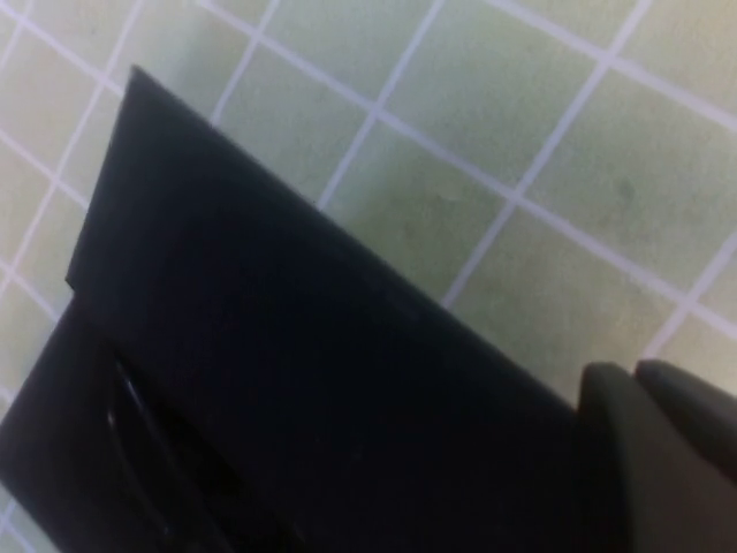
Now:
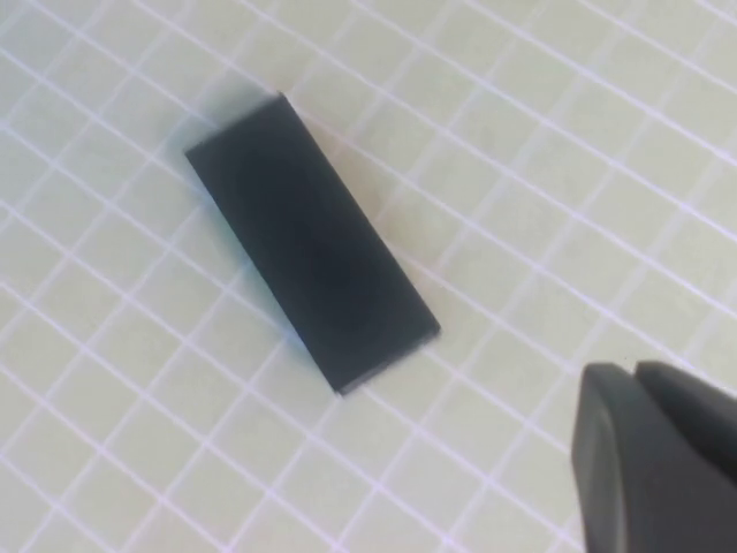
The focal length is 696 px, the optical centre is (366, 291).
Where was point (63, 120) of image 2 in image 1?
out of view
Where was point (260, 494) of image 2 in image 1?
out of view
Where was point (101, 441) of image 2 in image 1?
out of view
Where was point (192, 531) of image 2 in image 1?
out of view
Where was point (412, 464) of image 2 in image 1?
out of view
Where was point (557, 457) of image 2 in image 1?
out of view
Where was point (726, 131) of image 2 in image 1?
out of view
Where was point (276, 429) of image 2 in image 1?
out of view
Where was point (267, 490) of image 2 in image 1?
out of view
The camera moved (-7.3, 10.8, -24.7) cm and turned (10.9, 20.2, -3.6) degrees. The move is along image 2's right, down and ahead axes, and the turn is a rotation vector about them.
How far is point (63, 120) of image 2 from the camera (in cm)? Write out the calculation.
In image 1: out of view, so can't triangulate
Estimated depth: about 46.4 cm
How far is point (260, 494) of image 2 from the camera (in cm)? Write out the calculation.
In image 1: out of view, so can't triangulate
Estimated depth: about 40.3 cm
